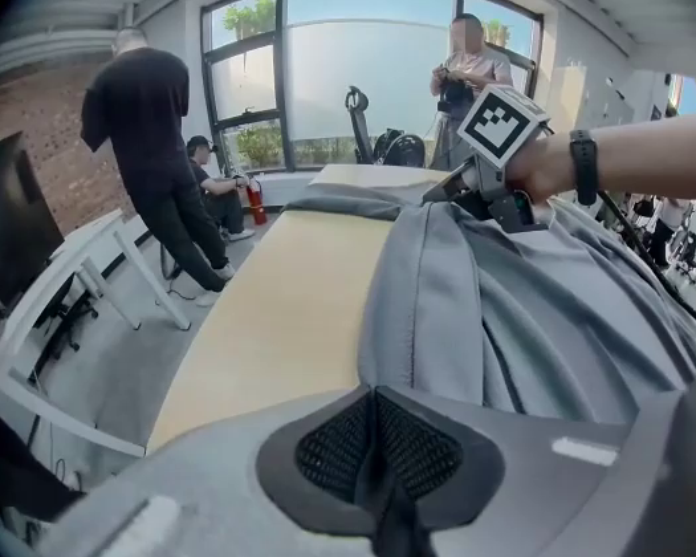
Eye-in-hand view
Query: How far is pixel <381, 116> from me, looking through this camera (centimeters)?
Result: It's about 171.1 cm away.
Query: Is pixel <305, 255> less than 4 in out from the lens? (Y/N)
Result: N
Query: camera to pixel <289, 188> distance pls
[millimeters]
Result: 1999 mm, roughly.
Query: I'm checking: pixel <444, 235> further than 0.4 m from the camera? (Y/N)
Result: N
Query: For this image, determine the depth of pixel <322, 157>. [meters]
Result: Estimated at 2.060 m.
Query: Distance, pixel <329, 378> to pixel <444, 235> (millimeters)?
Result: I'd say 181 mm.
